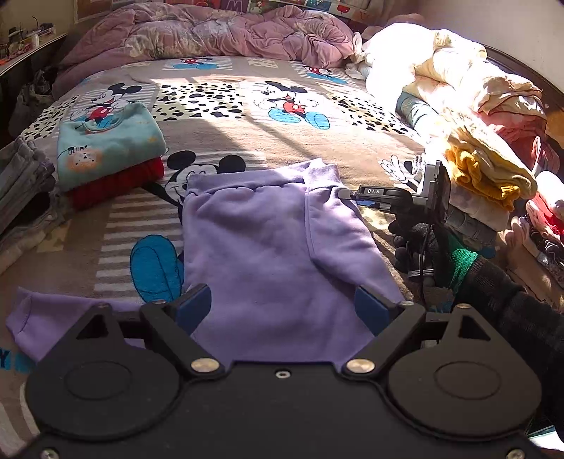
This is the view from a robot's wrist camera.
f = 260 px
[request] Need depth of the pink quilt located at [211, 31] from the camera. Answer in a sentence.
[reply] The z-distance from the camera to the pink quilt located at [211, 31] is 102.9 cm.
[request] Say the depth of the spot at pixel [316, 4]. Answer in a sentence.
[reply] Along the camera's viewing axis, the spot at pixel [316, 4] is 121.2 cm out.
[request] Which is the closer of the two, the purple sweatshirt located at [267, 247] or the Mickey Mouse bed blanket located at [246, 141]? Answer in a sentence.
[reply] Between the Mickey Mouse bed blanket located at [246, 141] and the purple sweatshirt located at [267, 247], the nearer to the camera turns out to be the purple sweatshirt.
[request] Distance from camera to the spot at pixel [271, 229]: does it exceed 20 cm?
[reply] yes
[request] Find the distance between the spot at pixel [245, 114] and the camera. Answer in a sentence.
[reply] The distance between the lens and the spot at pixel [245, 114] is 68.2 cm.
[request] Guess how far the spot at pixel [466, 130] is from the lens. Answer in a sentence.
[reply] The range from the camera to the spot at pixel [466, 130] is 39.8 cm.
